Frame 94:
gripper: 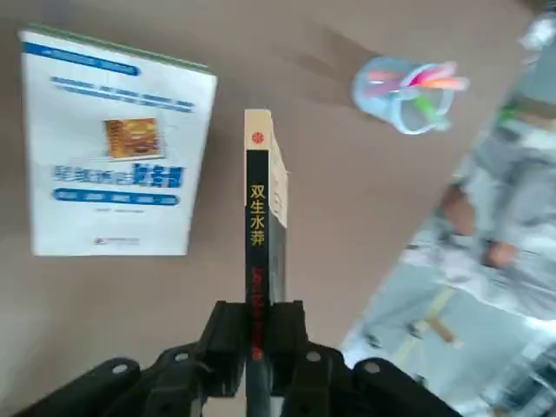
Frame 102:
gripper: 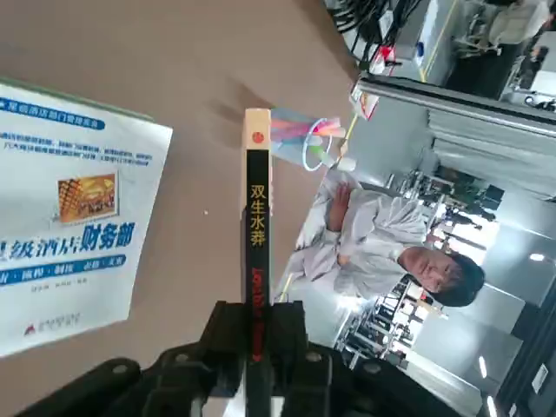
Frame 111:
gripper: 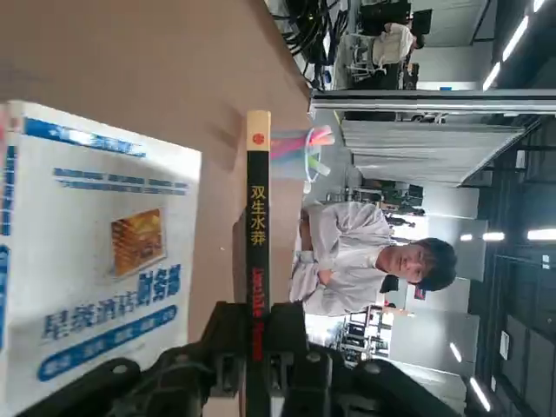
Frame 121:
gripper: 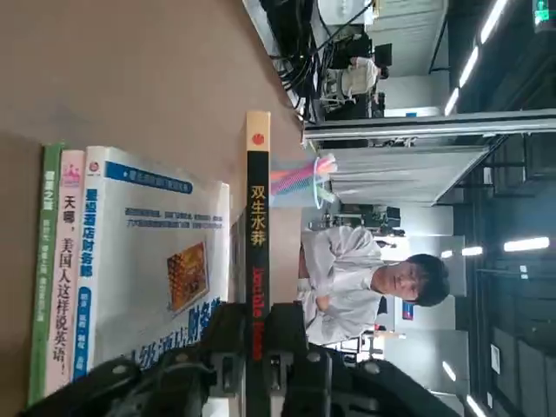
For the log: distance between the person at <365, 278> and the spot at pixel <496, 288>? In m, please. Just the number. 5.262
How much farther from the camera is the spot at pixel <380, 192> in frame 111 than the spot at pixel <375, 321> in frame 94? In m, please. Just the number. 4.192
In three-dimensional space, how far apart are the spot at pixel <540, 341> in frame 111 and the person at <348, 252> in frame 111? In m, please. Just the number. 4.599
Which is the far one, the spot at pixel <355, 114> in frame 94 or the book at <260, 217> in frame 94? spot at pixel <355, 114> in frame 94
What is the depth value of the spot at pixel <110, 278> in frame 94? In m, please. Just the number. 0.493
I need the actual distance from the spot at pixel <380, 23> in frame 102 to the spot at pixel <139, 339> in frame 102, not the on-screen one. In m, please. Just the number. 0.749
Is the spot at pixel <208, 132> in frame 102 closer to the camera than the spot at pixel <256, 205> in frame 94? No
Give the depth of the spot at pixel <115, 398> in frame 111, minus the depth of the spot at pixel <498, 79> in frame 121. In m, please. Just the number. -4.442
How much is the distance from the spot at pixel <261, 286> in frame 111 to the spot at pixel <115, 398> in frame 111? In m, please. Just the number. 0.060
